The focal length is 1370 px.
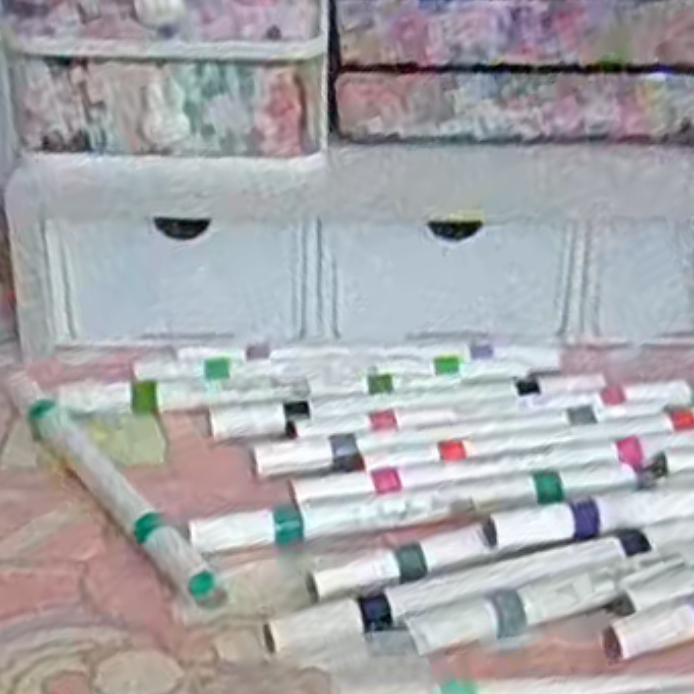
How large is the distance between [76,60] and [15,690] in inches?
10.79

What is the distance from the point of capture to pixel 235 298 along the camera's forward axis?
607 mm

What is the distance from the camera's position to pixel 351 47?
60.1 centimetres

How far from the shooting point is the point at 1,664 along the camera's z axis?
1.387 ft

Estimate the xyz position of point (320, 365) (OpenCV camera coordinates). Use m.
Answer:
(-0.011, 0.008, 0.577)

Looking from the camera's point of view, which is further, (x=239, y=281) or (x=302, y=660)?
(x=239, y=281)

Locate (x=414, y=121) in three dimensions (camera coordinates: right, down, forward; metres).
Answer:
(0.030, -0.101, 0.614)

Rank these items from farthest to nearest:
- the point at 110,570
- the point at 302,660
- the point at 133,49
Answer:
the point at 133,49 > the point at 110,570 > the point at 302,660

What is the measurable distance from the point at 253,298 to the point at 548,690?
261 millimetres

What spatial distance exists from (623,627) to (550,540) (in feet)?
0.148

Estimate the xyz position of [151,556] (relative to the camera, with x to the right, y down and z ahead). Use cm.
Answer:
(-6.6, 7.1, 46.5)

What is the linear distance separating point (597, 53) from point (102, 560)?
31.7 centimetres

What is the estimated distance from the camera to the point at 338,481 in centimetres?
49.8

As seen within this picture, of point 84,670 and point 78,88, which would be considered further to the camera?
point 78,88

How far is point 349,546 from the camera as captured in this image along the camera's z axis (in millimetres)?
466

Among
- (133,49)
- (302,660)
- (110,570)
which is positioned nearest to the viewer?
(302,660)

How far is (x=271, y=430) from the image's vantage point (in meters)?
0.536

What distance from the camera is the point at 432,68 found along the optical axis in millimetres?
609

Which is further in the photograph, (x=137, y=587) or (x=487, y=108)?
(x=487, y=108)

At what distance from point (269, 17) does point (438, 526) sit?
0.746ft

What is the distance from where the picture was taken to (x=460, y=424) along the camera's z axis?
528mm

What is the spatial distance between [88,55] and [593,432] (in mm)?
257

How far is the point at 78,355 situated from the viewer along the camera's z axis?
23.32 inches
